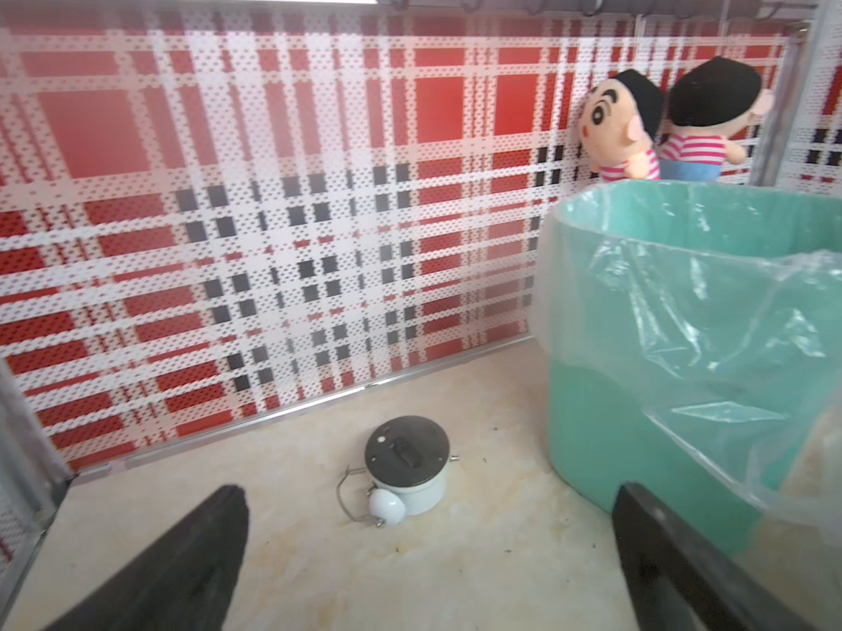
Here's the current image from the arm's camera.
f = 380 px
[request] How wide does the lid measure (cm)? Tell me briefly.
[reply] Probably around 8.6 centimeters.
